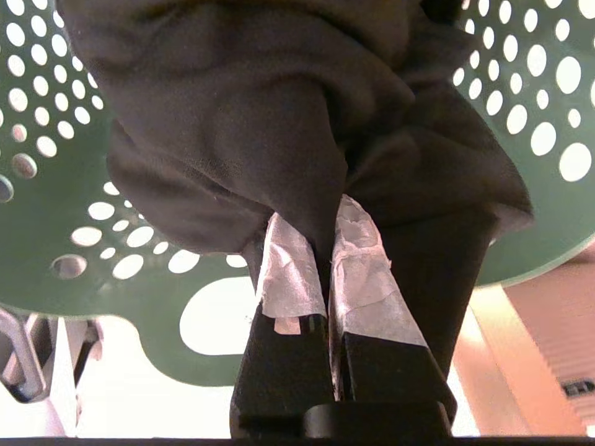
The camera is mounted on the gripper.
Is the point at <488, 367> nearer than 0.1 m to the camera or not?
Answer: No
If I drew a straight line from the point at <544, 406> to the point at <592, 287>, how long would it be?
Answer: Best guess: 326 mm.
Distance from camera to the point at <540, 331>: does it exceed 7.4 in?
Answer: Yes
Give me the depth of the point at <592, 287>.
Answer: Close to 499 mm.
